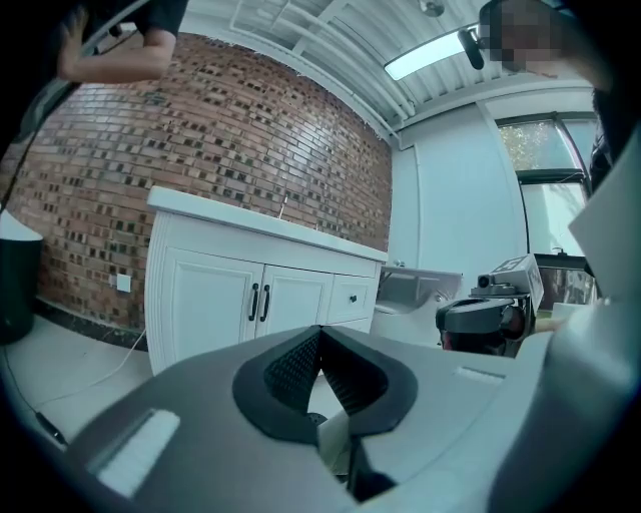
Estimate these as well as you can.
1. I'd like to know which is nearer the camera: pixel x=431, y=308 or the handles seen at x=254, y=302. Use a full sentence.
In the comparison between pixel x=431, y=308 and the handles seen at x=254, y=302, the closer to the camera is the handles seen at x=254, y=302.
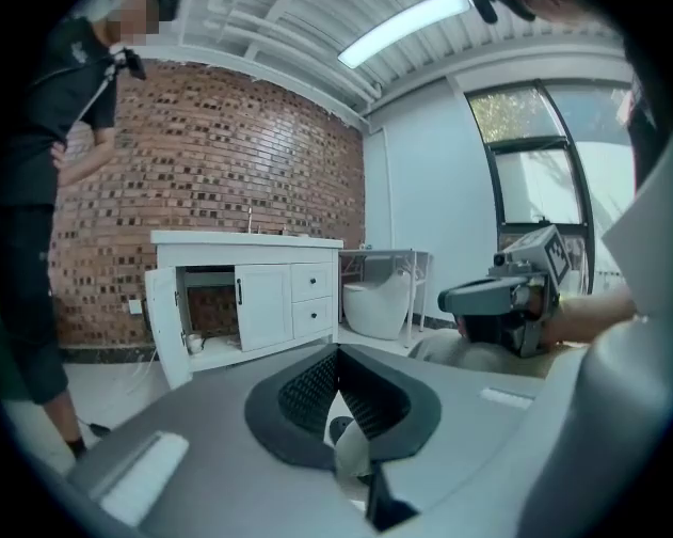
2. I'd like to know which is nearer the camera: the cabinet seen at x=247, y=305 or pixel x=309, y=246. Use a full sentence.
In the comparison between the cabinet seen at x=247, y=305 and pixel x=309, y=246, the closer to the camera is the cabinet seen at x=247, y=305.
